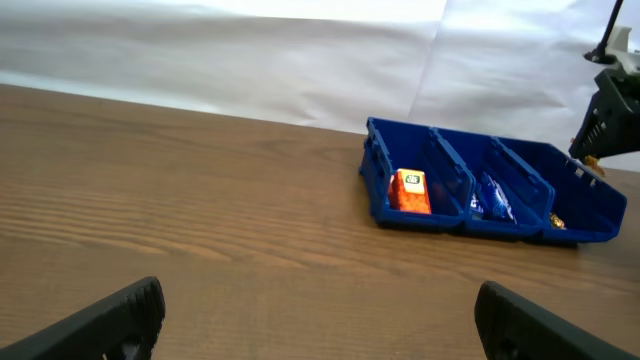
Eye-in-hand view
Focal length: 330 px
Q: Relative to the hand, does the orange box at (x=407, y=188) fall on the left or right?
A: Going by the photo, right.
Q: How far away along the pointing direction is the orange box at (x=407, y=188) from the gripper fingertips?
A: About 0.282m.
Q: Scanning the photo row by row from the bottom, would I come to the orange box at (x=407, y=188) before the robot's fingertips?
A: No.
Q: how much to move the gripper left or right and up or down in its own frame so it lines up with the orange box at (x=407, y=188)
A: Shift 0.096m to the right and 0.109m down.
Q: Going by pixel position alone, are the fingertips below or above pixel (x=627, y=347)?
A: In the image, the fingertips are above pixel (x=627, y=347).
